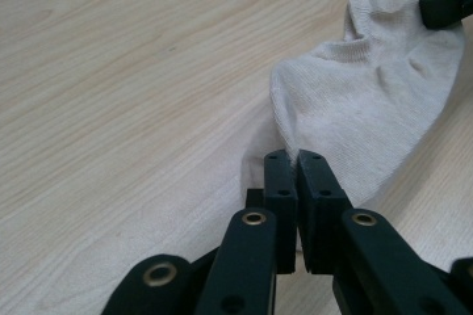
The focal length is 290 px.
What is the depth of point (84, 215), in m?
0.148
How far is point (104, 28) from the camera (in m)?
0.233
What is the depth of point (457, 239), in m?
0.146
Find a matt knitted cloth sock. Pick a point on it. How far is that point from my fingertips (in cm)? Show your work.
Where the fingertips would meet: at (288, 176), depth ≈ 11.4 cm
Matt knitted cloth sock: at (359, 92), depth ≈ 15.6 cm
Ahead = object depth - fingertip depth = 15.6 - 11.4 = 4.2 cm
Right of the fingertips ≈ 4.2 cm
Down from the fingertips ≈ -4.3 cm
Total distance = sqrt(ahead^2 + right^2 + down^2) = sqrt(4.2^2 + 4.2^2 + (-4.3)^2) = 7.3 cm
